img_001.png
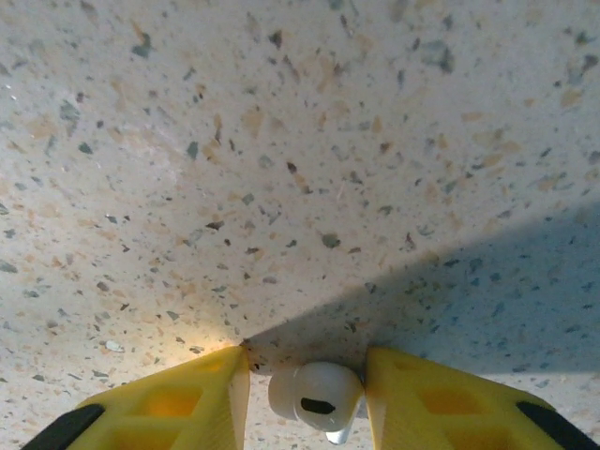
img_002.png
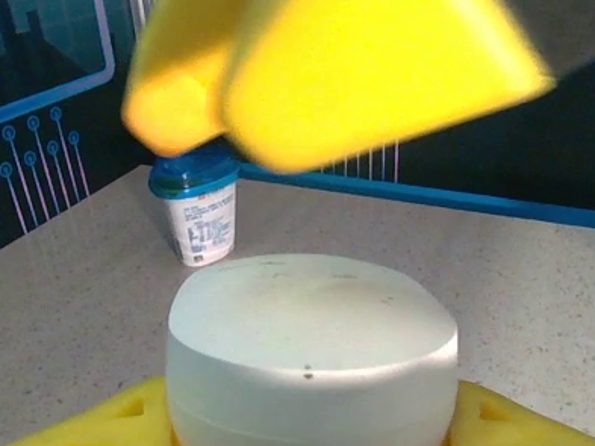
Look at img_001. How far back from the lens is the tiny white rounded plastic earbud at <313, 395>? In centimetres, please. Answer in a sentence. It's about 8.6cm away.
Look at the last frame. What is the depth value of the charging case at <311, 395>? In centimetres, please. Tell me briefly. 6.3cm, roughly.
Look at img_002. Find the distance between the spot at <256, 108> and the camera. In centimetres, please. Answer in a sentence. That's 7.6cm.
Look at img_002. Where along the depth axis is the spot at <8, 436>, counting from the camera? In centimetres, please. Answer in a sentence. That's 44.2cm.
